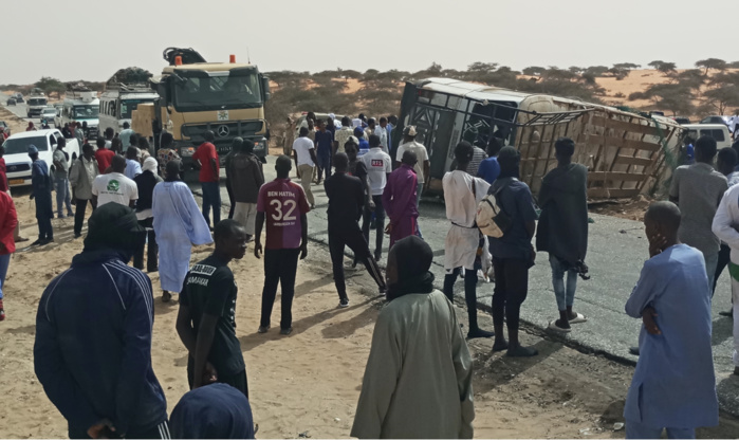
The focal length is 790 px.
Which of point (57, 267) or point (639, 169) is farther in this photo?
point (639, 169)

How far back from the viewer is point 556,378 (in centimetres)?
675

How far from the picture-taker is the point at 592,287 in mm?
9586

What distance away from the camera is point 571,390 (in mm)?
6477

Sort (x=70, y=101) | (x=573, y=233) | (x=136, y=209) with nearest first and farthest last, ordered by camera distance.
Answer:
(x=573, y=233) → (x=136, y=209) → (x=70, y=101)

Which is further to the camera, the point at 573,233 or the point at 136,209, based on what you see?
the point at 136,209

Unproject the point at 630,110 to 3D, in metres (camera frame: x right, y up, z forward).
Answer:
(5.52, 2.31, 16.62)

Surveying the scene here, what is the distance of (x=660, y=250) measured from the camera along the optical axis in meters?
4.17

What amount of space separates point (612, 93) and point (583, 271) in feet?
188

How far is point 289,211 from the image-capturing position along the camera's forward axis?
7836mm

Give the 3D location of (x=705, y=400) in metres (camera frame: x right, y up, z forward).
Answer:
(1.71, -0.92, 4.00)

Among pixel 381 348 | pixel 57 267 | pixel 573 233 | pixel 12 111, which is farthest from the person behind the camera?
pixel 12 111

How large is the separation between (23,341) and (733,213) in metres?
7.02

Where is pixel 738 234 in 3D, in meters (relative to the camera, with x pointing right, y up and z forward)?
(2.87, -0.11, 6.12)

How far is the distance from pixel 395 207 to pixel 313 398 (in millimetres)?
2892

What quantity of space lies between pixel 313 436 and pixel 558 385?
2.14 metres

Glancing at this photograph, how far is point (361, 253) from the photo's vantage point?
894 centimetres

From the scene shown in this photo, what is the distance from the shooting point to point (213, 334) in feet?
14.6

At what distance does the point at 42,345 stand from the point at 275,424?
292 cm

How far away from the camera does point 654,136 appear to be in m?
15.9

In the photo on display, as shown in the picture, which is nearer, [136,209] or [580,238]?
[580,238]

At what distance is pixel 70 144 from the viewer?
22.5 m

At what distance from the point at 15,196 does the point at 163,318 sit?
45.5 feet
